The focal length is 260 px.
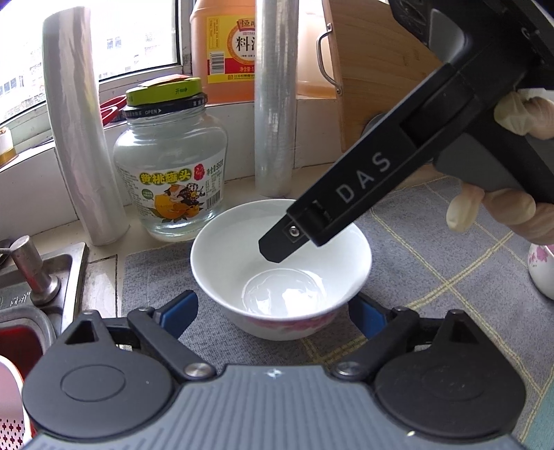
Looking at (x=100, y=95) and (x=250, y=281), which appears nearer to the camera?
(x=250, y=281)

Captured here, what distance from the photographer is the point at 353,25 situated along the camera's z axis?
0.817 ft

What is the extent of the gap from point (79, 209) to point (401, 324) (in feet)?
0.938

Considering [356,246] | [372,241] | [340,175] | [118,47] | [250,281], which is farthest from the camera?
[118,47]

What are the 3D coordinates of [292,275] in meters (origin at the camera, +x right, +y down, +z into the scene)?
(0.014, 0.033, 0.196)

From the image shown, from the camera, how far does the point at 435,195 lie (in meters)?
0.335

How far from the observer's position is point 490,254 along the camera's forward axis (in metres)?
0.227

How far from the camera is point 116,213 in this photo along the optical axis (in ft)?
0.786

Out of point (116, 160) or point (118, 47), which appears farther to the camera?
point (118, 47)

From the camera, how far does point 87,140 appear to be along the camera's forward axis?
0.607 feet

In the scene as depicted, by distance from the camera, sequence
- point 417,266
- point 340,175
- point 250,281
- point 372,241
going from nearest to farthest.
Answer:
point 340,175 → point 250,281 → point 417,266 → point 372,241

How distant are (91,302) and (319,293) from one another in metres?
0.193

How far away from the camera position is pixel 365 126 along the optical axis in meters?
0.297

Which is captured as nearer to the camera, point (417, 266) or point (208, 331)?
point (208, 331)

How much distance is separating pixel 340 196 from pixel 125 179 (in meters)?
0.202

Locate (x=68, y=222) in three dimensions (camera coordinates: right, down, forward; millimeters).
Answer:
(-284, -14, 273)

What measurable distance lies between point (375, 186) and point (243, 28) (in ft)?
0.999

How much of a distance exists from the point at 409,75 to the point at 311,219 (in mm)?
379

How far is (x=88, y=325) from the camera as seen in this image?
7.4 centimetres

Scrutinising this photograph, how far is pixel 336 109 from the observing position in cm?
36.3

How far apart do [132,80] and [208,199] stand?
0.269m

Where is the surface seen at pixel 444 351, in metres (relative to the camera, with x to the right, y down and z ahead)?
(0.050, 0.035, 0.057)

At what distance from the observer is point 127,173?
0.196 meters
